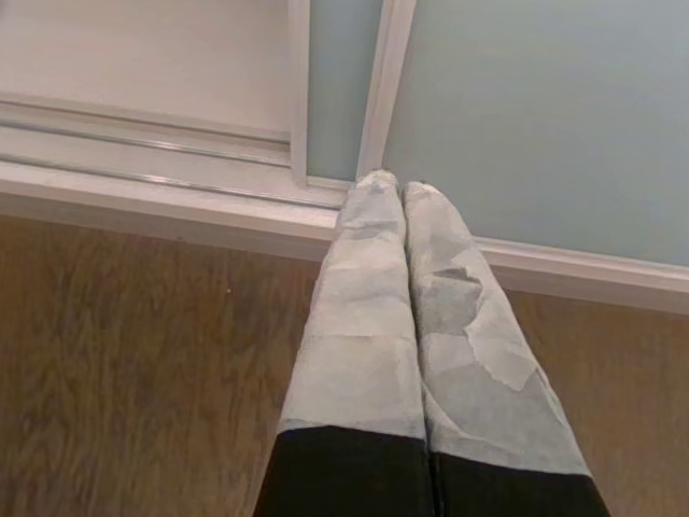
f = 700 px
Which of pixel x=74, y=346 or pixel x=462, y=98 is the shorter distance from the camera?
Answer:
pixel x=462, y=98
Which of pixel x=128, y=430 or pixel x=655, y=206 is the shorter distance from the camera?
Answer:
pixel x=655, y=206
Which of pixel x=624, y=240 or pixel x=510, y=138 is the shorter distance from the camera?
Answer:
pixel x=510, y=138
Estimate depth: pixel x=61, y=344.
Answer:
approx. 684 millimeters
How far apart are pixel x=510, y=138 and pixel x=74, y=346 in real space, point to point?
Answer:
approx. 461 millimeters
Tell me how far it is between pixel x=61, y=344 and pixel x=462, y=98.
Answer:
approx. 460 millimeters
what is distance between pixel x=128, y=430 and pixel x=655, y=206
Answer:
approx. 508 millimeters
